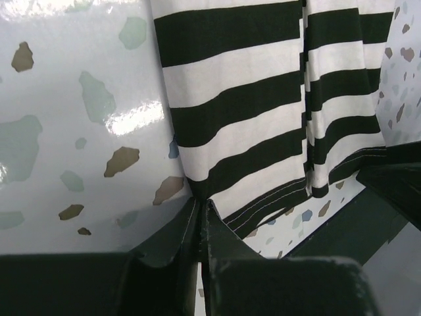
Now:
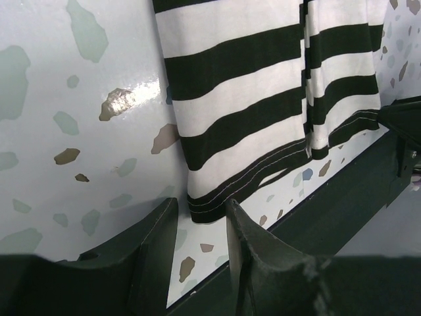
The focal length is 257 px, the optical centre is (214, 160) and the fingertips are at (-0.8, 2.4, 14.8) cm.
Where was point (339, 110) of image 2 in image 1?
[340, 148]
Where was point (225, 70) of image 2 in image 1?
[227, 115]
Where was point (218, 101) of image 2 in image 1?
[219, 145]
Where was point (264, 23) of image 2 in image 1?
[266, 71]
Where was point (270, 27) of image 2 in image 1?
[272, 74]
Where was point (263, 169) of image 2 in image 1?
[262, 208]
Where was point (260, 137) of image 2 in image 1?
[260, 176]
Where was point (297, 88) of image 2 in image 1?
[297, 130]
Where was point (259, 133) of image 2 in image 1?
[259, 173]
